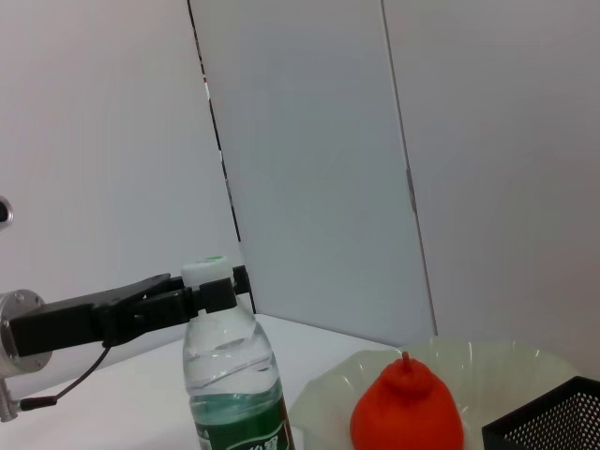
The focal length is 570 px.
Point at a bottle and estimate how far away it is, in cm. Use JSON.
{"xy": [230, 366], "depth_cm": 36.4}
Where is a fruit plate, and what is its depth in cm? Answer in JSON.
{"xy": [490, 377], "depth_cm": 48.6}
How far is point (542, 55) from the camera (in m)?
0.461
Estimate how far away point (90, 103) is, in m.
0.806
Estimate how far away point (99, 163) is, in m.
0.815
